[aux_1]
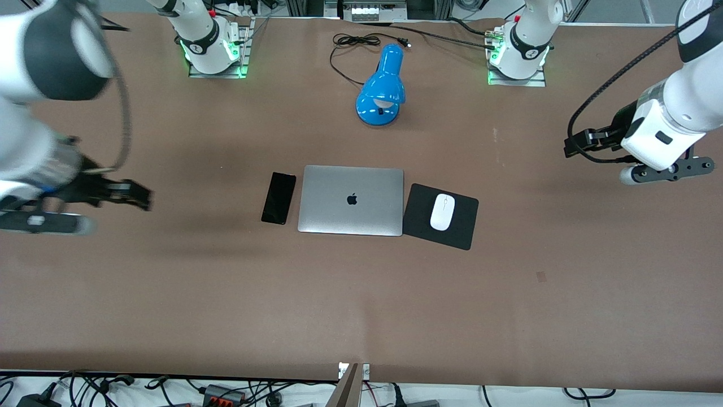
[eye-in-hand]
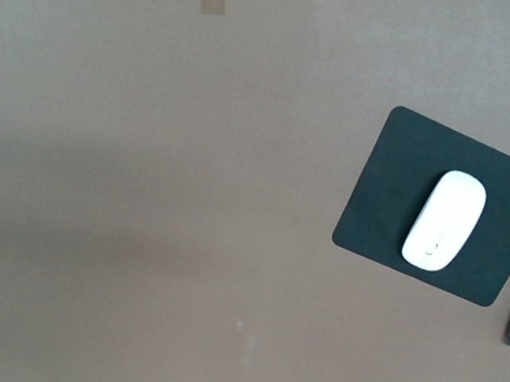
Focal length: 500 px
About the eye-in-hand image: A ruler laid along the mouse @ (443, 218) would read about 0.11m.
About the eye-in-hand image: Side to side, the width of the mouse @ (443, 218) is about 0.06m.
